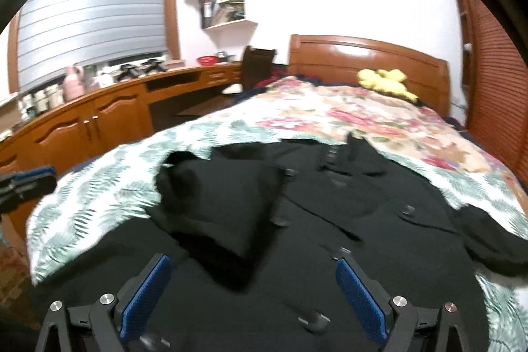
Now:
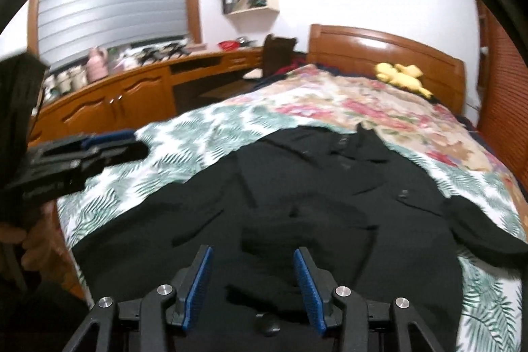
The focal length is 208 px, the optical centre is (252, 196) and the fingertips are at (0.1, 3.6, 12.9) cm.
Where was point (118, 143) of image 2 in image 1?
[30, 178]
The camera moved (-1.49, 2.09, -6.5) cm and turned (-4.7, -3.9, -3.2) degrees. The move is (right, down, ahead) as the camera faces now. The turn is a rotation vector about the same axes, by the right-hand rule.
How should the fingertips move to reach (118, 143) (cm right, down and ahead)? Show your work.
Match in image 1: (30, 178)
Lens distortion: too large to triangulate
Estimated depth ≈ 13.8 cm
Right of the camera ≈ -10.8 cm
Down from the camera ≈ -4.2 cm
Offset = (right, down, depth) − fingertips = (-10.8, -4.2, 13.8) − (0.1, 3.6, 12.9) = (-10.9, -7.8, 0.9) cm
If I closed now, would that point be between the fingertips? no
